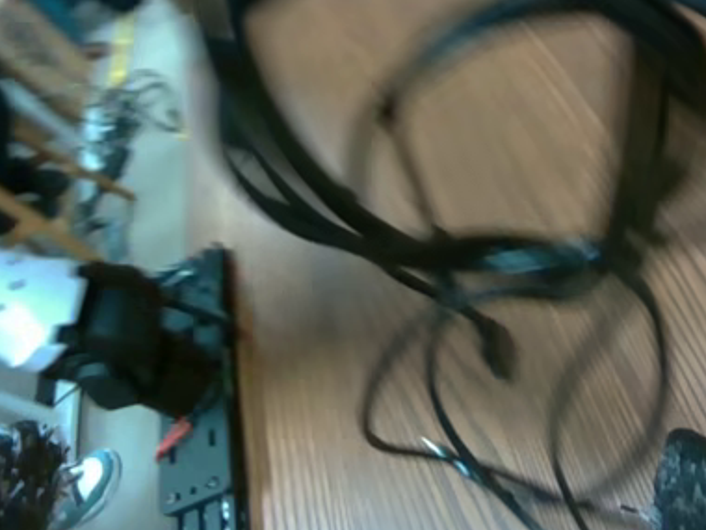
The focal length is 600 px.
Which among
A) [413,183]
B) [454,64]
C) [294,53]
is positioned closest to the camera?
[413,183]

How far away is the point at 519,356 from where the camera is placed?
42.0 cm

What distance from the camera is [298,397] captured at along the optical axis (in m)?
0.49

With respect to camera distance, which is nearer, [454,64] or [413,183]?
[413,183]

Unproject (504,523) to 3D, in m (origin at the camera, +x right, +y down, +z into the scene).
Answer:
(0.093, 0.158, 0.374)

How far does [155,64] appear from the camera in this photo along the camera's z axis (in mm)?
3194

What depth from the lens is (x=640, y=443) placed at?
357 millimetres

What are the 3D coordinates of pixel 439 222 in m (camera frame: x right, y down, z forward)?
(0.074, -0.037, 0.511)

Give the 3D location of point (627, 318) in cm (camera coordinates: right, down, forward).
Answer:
(18.1, 3.5, 39.5)

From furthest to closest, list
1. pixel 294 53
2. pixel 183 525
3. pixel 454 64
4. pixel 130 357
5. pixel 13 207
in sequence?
pixel 13 207, pixel 294 53, pixel 454 64, pixel 183 525, pixel 130 357

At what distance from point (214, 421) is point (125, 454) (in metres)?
1.44

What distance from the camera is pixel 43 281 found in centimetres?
39.6

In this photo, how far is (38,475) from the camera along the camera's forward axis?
0.09 metres

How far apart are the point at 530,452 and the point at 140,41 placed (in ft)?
11.87

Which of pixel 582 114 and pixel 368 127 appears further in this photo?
pixel 368 127

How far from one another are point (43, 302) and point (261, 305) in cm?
21.0

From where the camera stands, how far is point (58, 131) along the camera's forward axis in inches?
119.38

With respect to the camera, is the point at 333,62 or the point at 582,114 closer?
the point at 582,114

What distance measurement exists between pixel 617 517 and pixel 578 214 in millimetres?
211

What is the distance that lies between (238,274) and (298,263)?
71 mm

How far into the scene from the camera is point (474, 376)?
429mm

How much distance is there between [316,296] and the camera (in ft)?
1.76

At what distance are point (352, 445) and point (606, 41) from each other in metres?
0.41
